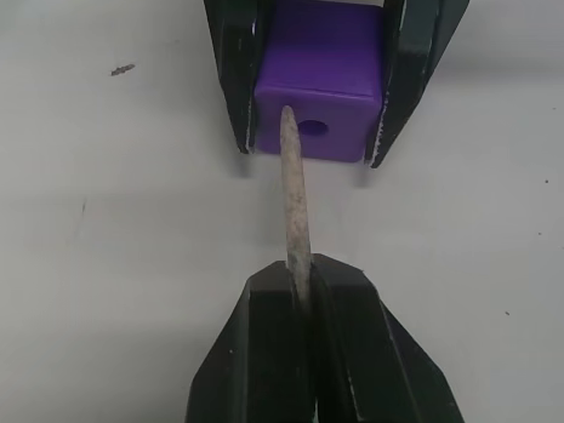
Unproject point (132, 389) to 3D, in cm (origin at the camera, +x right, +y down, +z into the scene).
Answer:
(-3.4, 4.1, 10.6)

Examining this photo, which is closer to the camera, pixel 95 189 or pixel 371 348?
pixel 371 348

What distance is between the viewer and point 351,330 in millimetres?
68

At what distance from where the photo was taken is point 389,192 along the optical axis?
128 millimetres

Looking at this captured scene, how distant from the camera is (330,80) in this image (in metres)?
0.11

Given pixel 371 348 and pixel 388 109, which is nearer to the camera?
pixel 371 348

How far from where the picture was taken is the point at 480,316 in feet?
0.38

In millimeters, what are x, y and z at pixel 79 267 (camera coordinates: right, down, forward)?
(-52, 14, 119)

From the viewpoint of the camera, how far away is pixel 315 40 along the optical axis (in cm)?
11.5

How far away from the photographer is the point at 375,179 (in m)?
0.13

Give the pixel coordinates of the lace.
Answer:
[292, 203]

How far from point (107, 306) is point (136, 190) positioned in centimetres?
3.2

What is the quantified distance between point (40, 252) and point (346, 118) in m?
0.09

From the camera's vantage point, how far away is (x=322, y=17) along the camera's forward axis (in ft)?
0.39

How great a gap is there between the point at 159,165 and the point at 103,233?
0.02m

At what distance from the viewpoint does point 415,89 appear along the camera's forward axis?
0.359ft

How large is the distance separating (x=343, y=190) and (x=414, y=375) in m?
0.07
